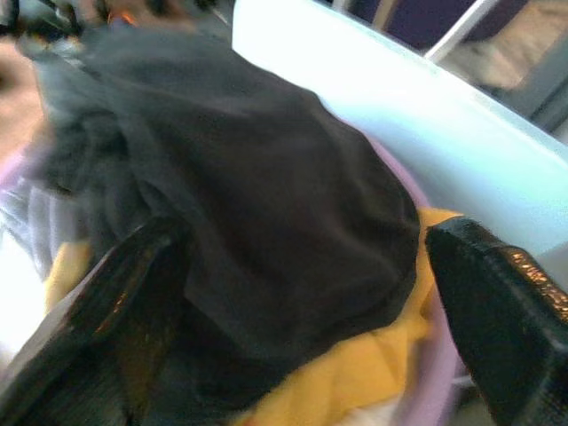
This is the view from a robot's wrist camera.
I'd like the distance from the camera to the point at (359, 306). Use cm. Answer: The depth is 17.4 cm.
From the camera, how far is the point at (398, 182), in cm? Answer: Maybe 23.2 cm.
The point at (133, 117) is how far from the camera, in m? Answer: I'd estimate 0.139 m.
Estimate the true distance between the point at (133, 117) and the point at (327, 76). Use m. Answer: Around 0.242 m.
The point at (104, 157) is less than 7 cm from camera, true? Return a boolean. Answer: False
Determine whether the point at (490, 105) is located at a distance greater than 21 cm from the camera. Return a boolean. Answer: True
